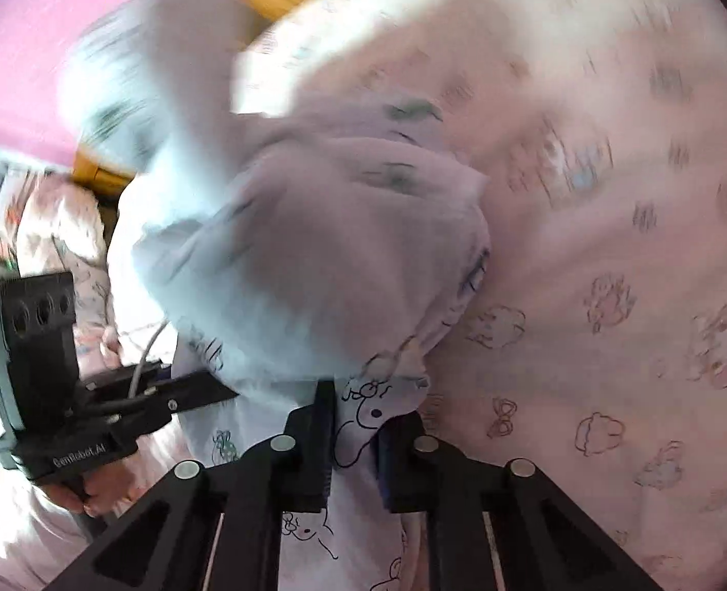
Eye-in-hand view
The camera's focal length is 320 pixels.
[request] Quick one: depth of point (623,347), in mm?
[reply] About 84 mm
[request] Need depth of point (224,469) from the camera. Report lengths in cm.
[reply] About 6.7 cm
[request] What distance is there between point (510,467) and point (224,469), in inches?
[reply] About 2.9 in
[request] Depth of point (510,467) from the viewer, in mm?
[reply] About 66 mm
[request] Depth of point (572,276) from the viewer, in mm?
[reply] About 98 mm
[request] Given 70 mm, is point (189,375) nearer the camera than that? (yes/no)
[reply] No
